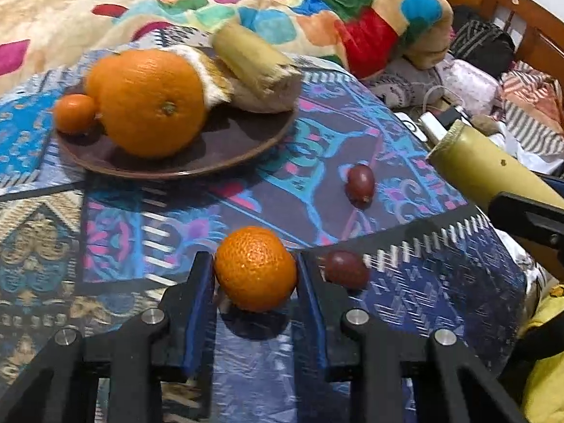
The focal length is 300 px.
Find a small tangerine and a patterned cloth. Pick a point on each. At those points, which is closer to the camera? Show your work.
Small tangerine: pixel (256, 268), depth ≈ 10.6 cm
Patterned cloth: pixel (13, 222), depth ≈ 14.6 cm
Compare the depths: 10.6 < 14.6
Closer to the camera: small tangerine
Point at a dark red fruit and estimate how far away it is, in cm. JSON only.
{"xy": [348, 269], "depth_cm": 14.1}
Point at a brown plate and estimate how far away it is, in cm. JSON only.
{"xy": [236, 144], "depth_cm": 19.9}
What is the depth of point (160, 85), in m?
0.148
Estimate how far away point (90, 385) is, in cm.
5.7
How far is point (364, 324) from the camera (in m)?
0.071
